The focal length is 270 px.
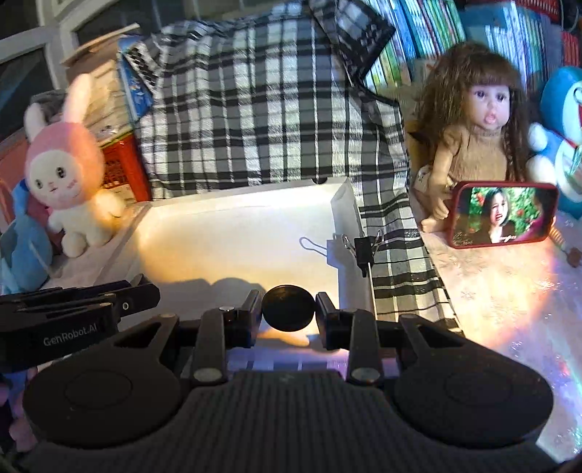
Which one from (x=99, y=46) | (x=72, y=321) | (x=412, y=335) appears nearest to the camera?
(x=412, y=335)

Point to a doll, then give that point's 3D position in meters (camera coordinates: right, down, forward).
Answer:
(477, 138), at (0.235, -0.115, 0.263)

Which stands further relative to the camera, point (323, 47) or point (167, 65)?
point (167, 65)

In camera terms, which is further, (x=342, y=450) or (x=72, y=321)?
(x=72, y=321)

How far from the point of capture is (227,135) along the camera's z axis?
1.147ft

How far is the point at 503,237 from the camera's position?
0.818 ft

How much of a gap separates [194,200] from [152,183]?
0.317 ft

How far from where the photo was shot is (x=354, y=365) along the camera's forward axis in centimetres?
6.0

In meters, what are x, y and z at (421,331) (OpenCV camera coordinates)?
(0.043, 0.032, 0.076)

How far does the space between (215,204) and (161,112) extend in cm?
17.3

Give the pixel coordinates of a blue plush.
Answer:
(560, 120)

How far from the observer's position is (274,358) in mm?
197

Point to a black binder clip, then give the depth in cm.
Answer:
(364, 249), 24.0 cm

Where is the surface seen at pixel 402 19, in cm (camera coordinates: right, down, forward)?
(18.0, -33.5, 30.1)

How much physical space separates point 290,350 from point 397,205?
219 millimetres

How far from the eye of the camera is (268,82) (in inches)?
12.84

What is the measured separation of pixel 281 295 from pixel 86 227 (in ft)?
1.398

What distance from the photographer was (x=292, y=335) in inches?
8.73

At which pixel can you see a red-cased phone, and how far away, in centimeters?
(504, 215), 23.7 centimeters

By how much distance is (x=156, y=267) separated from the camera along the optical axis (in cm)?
31.6

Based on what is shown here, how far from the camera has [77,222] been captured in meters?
0.376
